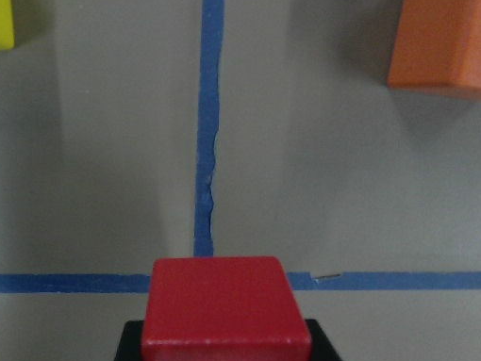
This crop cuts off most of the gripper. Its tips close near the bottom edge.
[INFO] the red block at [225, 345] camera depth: 129 millimeters
